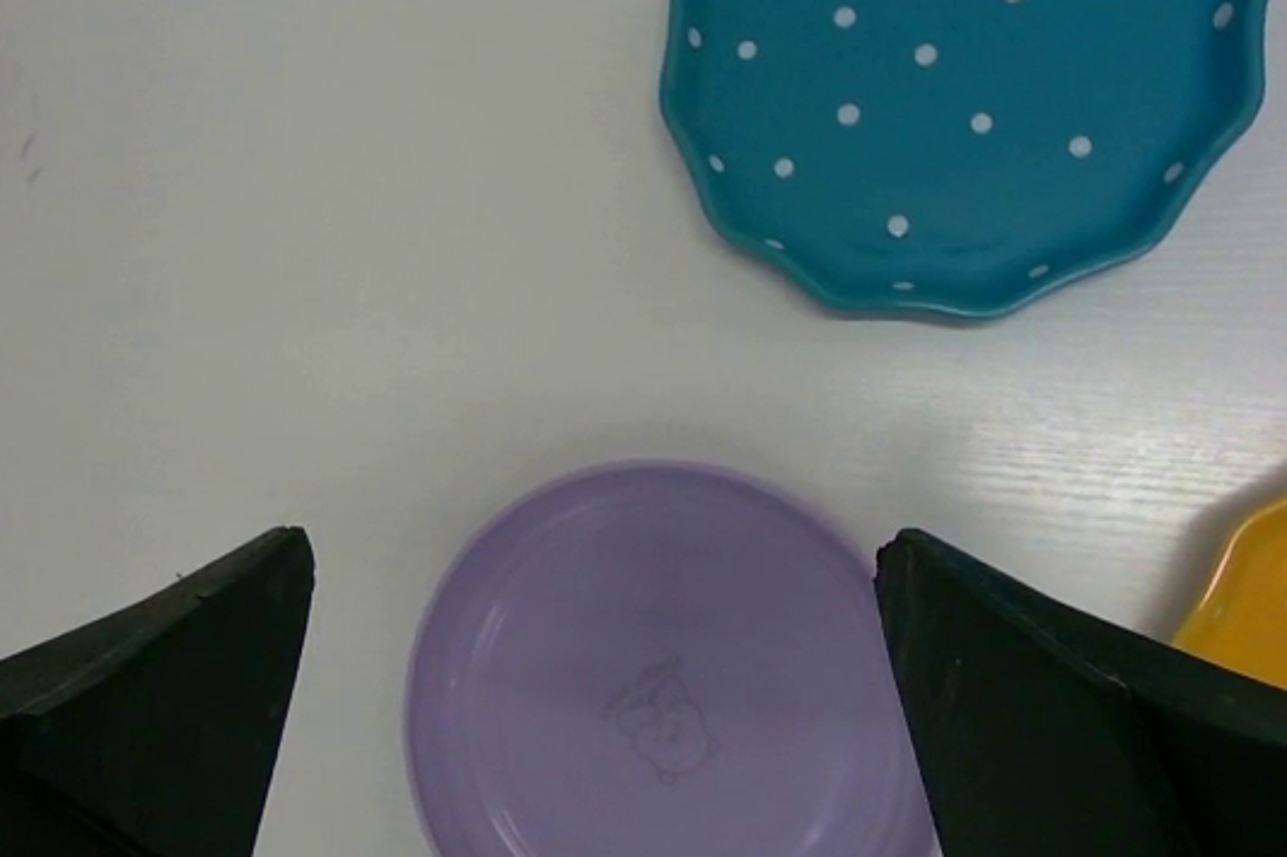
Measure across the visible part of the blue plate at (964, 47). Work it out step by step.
Actual span ≈ 19.2 cm
Edge pixels: (665, 68), (1261, 68)
Span in pixels = 1261 - 665 = 596 px
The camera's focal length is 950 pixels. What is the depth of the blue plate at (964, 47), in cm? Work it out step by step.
Distance from the camera = focal length * actual span / span in pixels = 950 * 19.2 / 596 = 30.6 cm
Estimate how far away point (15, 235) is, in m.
0.473
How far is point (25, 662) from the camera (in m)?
0.092
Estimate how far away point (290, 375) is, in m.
0.418
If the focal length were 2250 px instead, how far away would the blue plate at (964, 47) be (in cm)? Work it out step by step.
Distance from the camera = focal length * actual span / span in pixels = 2250 * 19.2 / 596 = 72.5 cm
